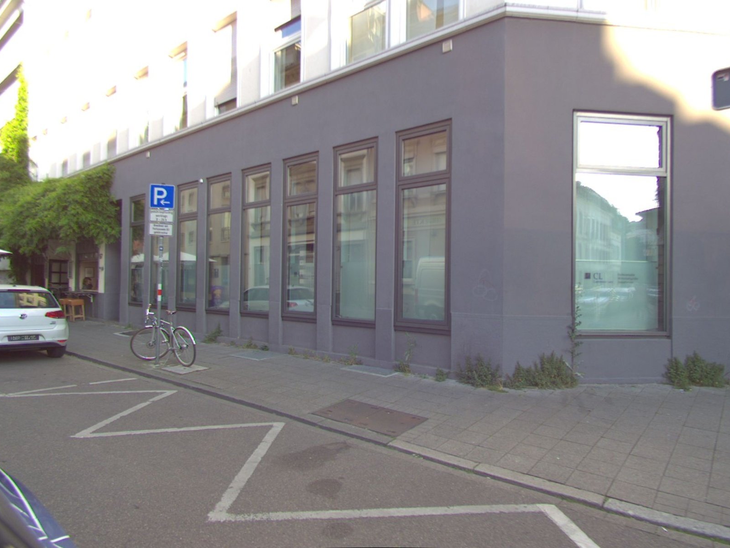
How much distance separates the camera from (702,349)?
21.0 ft

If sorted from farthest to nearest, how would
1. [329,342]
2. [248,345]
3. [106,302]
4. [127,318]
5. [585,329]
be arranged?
[106,302] → [127,318] → [248,345] → [329,342] → [585,329]

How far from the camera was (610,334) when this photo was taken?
20.8ft

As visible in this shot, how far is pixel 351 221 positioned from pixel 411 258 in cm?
164

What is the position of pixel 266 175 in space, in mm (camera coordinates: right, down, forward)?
(-2285, -2247, 10750)

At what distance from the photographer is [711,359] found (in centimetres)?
634

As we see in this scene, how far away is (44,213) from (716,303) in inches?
667

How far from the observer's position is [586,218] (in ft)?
22.0

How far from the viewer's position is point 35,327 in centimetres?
900

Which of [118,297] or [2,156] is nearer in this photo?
[118,297]

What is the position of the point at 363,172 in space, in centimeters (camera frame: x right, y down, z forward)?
(-1, -185, 854)

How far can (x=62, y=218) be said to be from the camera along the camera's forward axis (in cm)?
1426

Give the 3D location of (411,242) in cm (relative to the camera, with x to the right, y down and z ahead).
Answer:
(81, -53, 781)

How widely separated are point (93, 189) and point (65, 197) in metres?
0.80

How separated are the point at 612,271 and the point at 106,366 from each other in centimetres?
891

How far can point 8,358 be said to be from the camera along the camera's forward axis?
9598 millimetres

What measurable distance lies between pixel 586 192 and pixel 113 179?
14.1 meters

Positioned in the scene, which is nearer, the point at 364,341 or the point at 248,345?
the point at 364,341

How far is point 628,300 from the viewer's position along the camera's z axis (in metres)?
6.72

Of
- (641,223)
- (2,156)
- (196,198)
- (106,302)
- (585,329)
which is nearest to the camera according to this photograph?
(585,329)

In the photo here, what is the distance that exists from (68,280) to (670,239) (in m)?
18.9

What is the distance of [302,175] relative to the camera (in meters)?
9.89

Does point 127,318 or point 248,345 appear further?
point 127,318
